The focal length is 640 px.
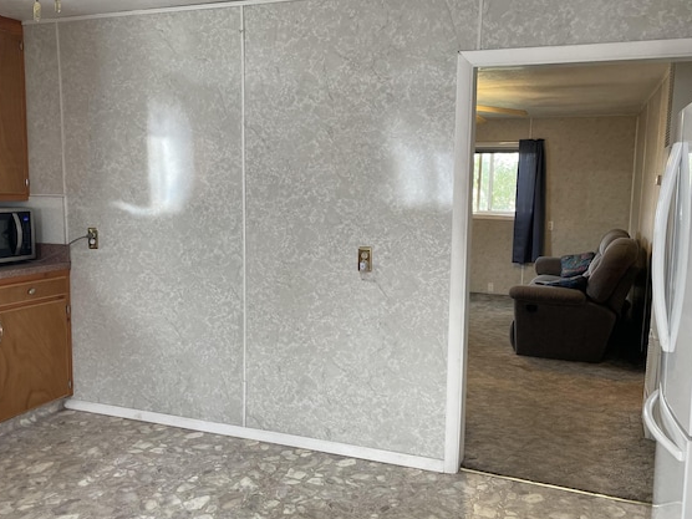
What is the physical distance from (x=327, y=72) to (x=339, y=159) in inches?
17.0

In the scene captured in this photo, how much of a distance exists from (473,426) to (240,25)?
8.55 feet

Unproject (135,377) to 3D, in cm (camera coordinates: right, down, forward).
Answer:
(-126, 70, 377)

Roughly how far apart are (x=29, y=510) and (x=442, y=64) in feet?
8.83

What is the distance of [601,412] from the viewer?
4.06m

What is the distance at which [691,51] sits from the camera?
2.58m

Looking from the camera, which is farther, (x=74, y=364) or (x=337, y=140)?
(x=74, y=364)

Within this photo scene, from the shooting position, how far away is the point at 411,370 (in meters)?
3.16

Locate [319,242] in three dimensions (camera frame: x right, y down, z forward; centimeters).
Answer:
(-14, -9, 326)

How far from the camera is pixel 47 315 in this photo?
12.2 ft

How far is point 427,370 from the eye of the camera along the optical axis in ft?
10.3

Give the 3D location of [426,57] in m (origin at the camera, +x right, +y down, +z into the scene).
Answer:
(0.38, -0.94, 2.97)

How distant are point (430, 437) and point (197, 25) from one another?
246 cm

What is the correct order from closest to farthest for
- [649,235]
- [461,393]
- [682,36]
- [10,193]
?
[682,36] < [461,393] < [10,193] < [649,235]

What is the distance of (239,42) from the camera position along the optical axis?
330 cm

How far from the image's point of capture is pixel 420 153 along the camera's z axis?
304 cm

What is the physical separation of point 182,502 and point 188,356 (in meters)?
0.98

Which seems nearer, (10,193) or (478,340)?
(10,193)

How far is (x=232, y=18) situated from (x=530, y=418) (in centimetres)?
291

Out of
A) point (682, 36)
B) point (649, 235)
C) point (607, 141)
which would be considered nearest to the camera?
point (682, 36)

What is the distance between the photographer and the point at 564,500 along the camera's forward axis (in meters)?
2.88

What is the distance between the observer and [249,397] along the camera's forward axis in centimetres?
351

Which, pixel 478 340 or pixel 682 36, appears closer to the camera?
pixel 682 36
